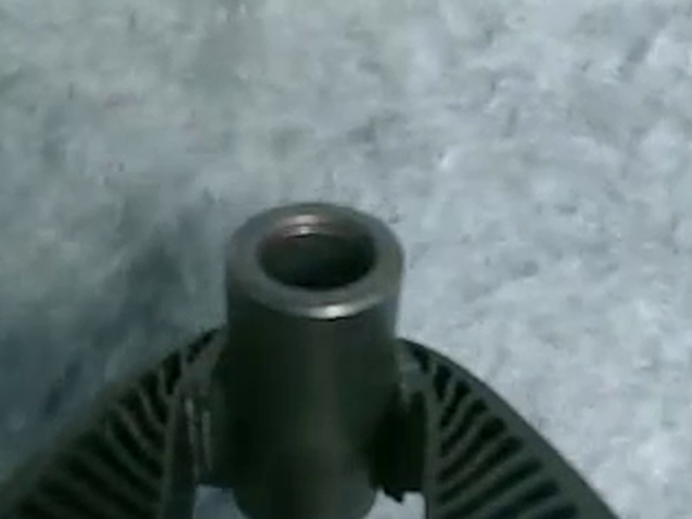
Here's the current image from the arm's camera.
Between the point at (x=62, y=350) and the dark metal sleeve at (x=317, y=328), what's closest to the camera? the dark metal sleeve at (x=317, y=328)
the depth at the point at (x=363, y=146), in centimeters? 18.9 centimeters
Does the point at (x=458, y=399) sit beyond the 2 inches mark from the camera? yep
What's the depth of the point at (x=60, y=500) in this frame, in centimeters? 9.5 centimeters
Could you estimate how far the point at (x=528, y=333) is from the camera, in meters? 0.173 meters
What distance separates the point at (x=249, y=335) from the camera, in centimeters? 11.0 centimeters
